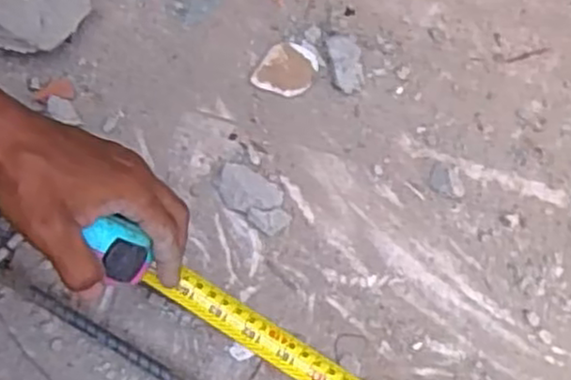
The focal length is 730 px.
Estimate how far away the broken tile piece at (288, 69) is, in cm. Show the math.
Endpoints: (299, 44), (272, 93)
True size ≈ 5.3 cm
Size in the image = √((299 − 272)² + (93 − 44)²) = 56 px
Distance from the camera = focal length × true size ÷ size in the image = 730 × 5.3 ÷ 56 = 69.1 cm
